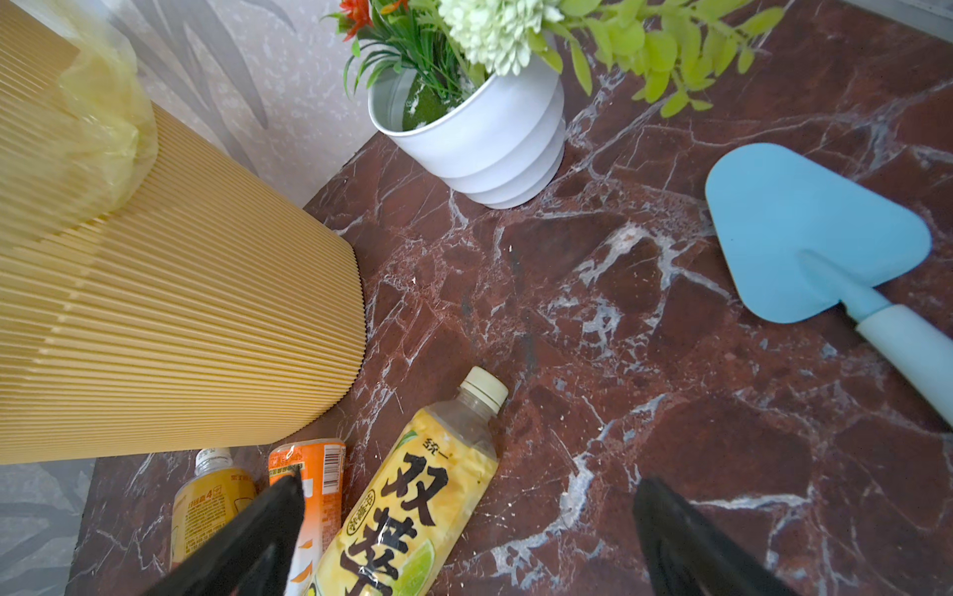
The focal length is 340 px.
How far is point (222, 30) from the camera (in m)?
0.351
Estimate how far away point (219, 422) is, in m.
0.278
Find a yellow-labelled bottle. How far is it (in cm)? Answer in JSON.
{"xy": [385, 555], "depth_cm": 17.7}
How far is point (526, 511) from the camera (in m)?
0.211
